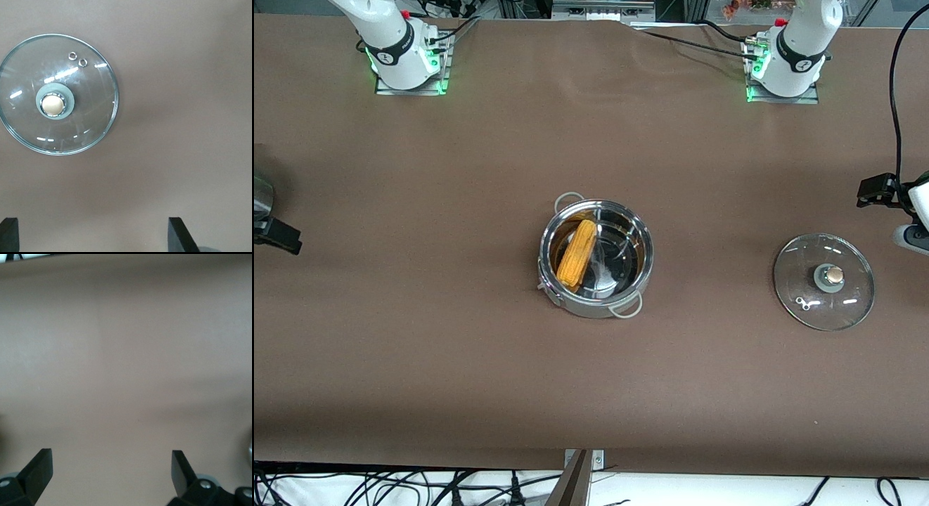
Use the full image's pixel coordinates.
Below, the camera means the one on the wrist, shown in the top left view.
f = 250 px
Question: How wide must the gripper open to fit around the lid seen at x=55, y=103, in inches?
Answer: About 9.3 in across.

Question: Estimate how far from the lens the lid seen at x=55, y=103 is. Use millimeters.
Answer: 438 mm or so.

